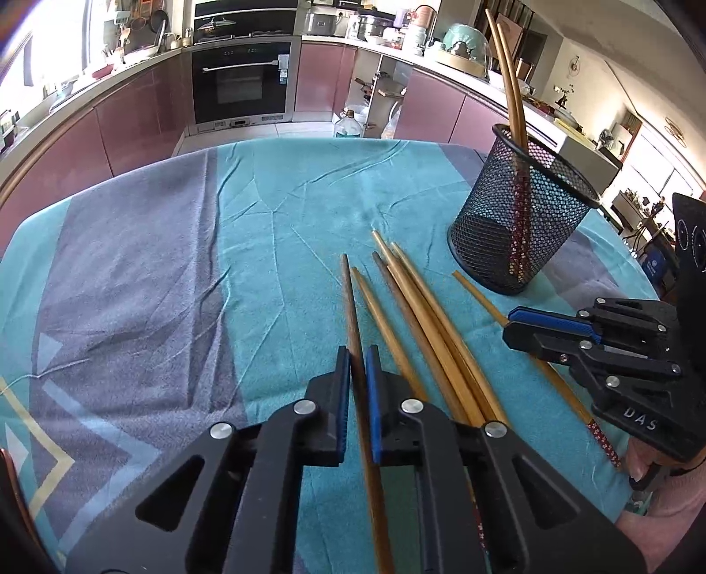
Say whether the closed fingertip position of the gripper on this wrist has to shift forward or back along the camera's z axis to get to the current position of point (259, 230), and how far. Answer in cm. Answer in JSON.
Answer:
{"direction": "forward", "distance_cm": 3.9}

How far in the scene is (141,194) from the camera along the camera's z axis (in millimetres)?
167

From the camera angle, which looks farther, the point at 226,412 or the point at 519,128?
the point at 519,128

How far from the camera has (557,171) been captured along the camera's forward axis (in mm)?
151

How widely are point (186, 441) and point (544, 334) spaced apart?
0.181 m

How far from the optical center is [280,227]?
6.85 inches

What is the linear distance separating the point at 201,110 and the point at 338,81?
3.668 ft

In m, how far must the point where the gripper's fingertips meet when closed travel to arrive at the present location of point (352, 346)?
0.005

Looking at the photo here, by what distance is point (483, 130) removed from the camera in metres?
0.715

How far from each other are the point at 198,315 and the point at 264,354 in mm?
43

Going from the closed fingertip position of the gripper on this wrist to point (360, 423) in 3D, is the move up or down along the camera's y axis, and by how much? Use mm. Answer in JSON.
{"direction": "down", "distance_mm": 26}

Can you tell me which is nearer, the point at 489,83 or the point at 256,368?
the point at 256,368

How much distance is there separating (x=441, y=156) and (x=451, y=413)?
277mm

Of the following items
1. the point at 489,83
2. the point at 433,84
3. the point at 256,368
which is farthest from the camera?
the point at 433,84

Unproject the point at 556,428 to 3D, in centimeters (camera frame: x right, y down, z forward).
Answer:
(12.8, 9.1, 11.9)

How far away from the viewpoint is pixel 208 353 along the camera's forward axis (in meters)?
0.116

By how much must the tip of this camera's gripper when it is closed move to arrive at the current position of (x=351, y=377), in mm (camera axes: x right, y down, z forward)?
(-2, 8, -10)

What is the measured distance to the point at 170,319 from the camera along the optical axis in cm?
12.1

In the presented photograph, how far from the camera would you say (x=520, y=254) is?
15.3 centimetres

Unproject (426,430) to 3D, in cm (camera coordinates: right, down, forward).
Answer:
(2.0, 4.1, 6.8)

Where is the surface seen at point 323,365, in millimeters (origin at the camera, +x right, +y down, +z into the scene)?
(-15, 39, 126)

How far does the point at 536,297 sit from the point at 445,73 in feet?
3.316

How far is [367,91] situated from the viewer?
4.879 ft

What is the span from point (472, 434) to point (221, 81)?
2.307m

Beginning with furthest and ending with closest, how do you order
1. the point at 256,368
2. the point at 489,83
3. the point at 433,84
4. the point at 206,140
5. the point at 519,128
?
the point at 206,140, the point at 433,84, the point at 489,83, the point at 519,128, the point at 256,368

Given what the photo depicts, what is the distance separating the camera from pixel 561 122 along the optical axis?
0.651m

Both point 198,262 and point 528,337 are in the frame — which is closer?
point 528,337
